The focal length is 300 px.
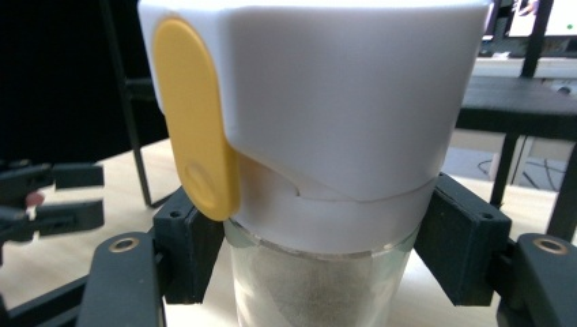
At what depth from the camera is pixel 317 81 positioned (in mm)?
49

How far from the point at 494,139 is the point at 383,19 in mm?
1431

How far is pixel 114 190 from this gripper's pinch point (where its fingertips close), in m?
0.433

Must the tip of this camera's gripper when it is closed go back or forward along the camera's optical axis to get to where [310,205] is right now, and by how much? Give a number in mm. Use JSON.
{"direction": "back", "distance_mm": 48}

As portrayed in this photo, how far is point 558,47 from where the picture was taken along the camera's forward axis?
1.273 m

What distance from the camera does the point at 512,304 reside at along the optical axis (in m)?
0.068

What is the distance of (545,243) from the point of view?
0.069 m

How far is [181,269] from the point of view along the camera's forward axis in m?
0.077

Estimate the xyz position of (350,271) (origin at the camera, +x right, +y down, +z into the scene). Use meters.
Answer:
(0.015, 0.027, 0.073)

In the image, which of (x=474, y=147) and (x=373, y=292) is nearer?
(x=373, y=292)

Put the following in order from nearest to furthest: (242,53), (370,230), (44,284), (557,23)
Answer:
(242,53), (370,230), (44,284), (557,23)

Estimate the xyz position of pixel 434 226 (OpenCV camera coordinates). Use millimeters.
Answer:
(43, 18, 86)

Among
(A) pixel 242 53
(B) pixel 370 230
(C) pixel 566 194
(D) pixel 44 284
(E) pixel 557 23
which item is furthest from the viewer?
(E) pixel 557 23

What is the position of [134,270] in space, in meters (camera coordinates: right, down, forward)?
(-0.033, 0.023, 0.063)

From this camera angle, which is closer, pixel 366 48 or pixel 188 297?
pixel 366 48

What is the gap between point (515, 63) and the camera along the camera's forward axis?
3.663 feet

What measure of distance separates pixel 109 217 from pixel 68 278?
109 millimetres

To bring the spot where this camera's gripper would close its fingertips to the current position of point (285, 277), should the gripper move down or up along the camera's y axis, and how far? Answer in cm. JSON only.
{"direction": "down", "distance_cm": 2.2}

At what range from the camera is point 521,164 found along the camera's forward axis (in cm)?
117.9

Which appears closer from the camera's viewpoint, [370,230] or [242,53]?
[242,53]

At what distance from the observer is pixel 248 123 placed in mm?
52

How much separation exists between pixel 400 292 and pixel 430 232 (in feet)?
0.678

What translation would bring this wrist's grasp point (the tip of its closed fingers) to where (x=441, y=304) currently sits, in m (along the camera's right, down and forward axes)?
(0.121, 0.113, 0.136)

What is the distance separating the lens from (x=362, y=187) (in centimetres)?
6.2
